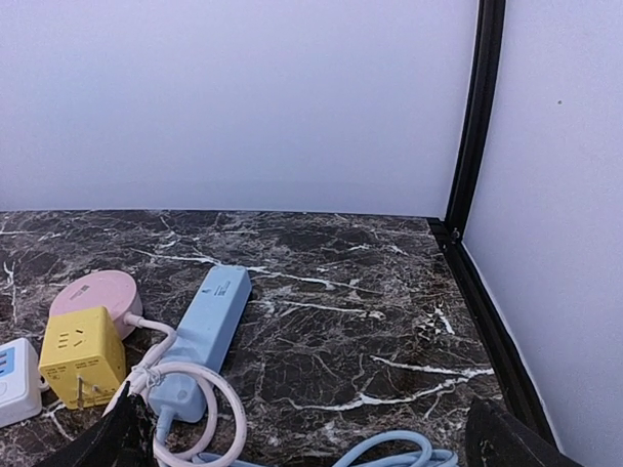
Question: You're trying to reach the yellow plug @ (83, 352). Move left or right?
Answer: left

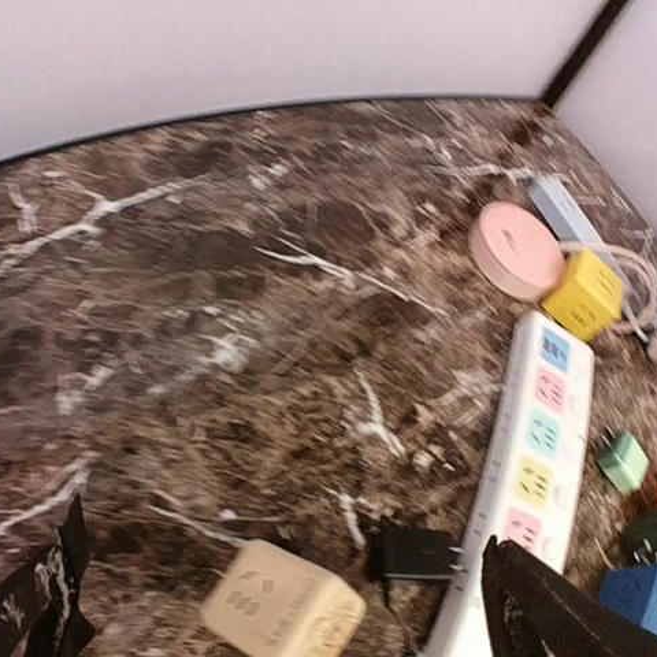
Question: You're trying to reach the yellow plug @ (586, 301). Move left or right?
Answer: right

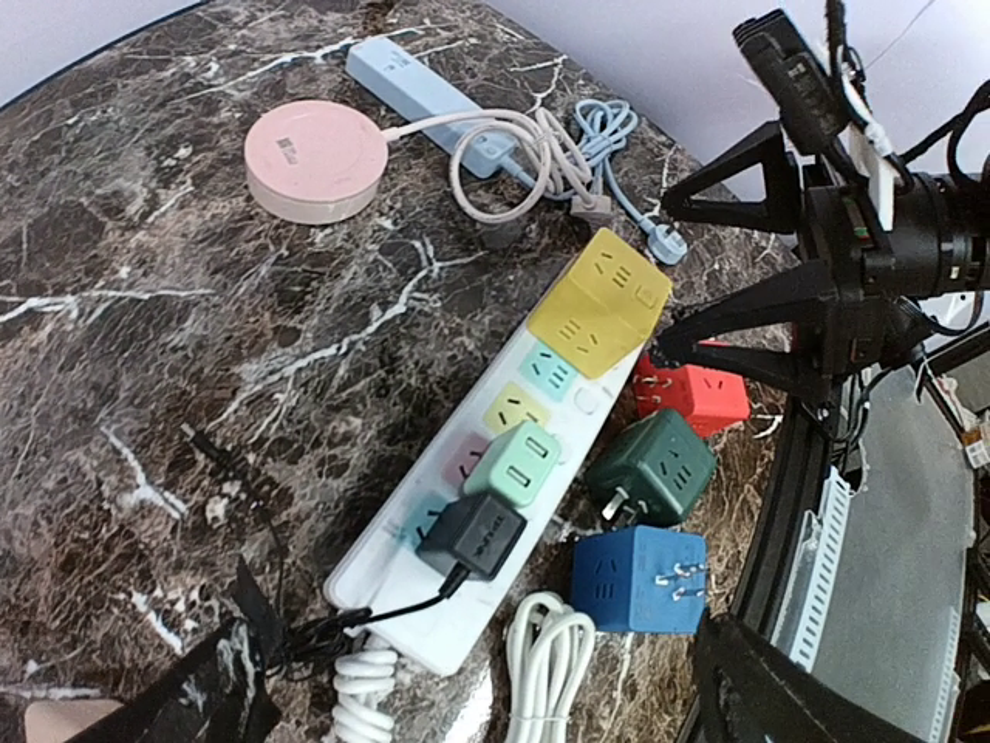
Question: You're trying to reach the socket cube @ (641, 576). Move left or right?
Answer: right

